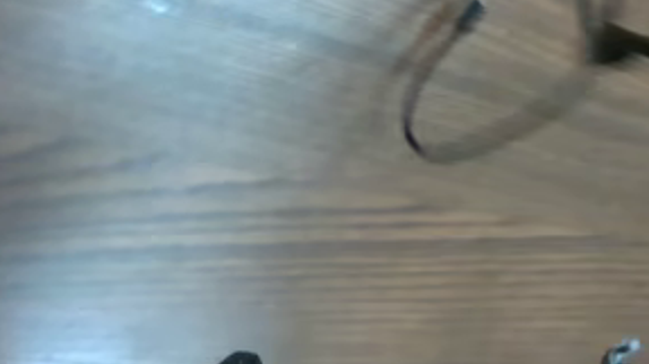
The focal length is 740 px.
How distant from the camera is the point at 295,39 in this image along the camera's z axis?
0.451 m

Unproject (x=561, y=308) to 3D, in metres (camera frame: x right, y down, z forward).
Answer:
(0.185, 0.099, 0.556)

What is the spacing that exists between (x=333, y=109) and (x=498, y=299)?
0.192 meters

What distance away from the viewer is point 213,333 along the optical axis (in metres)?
0.470

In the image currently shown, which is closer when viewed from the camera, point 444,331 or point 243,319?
point 243,319

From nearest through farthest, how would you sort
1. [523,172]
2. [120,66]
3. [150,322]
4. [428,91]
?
1. [120,66]
2. [150,322]
3. [428,91]
4. [523,172]

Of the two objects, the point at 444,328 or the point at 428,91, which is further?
the point at 444,328

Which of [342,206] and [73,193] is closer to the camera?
[73,193]

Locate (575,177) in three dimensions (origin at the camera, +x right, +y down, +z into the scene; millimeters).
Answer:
(191, -3, 538)

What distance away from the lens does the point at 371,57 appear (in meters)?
0.468

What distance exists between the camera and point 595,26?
1.708 ft

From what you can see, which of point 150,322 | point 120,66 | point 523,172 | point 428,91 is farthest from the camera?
point 523,172

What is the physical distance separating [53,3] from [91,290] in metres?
0.159

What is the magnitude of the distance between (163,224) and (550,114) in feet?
0.907

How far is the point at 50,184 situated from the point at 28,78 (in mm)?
58

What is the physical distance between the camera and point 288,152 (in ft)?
1.518

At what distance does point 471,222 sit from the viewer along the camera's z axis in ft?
1.689

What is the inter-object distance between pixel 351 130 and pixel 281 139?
4.6cm

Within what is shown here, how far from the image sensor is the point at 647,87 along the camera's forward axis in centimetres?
54.6

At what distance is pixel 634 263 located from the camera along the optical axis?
1.878 feet

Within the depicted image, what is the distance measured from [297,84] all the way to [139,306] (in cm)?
15.9

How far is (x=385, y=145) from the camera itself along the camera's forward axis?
0.483 m

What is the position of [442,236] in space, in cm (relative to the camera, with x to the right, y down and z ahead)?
(8.3, 3.8, 50.9)
